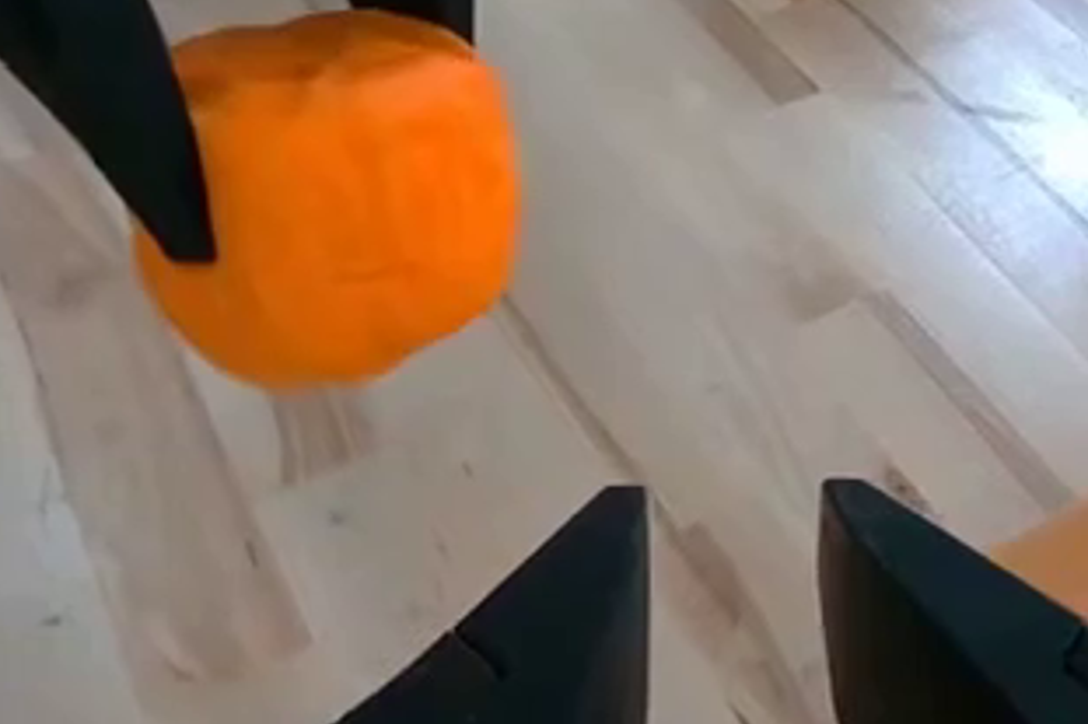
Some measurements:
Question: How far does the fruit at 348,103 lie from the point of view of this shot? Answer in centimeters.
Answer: Roughly 18.3 centimeters

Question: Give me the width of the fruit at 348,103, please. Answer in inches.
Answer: Roughly 2.1 inches

